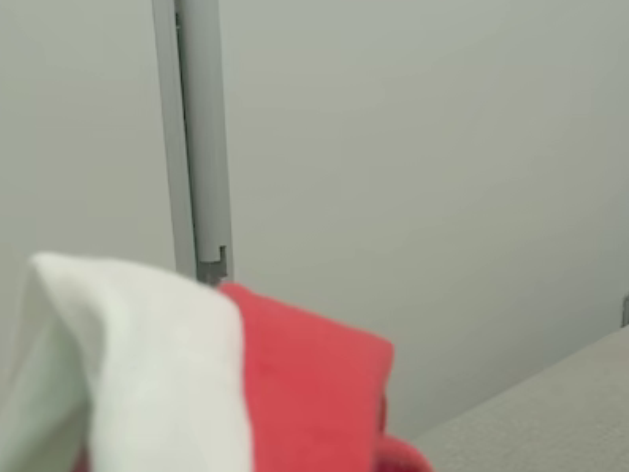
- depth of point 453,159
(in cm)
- About 110 cm.
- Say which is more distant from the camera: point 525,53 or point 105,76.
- Point 525,53.
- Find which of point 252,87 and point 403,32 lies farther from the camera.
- Point 403,32.
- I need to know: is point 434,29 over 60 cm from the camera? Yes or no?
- Yes.
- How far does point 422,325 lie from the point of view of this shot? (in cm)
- About 112 cm.
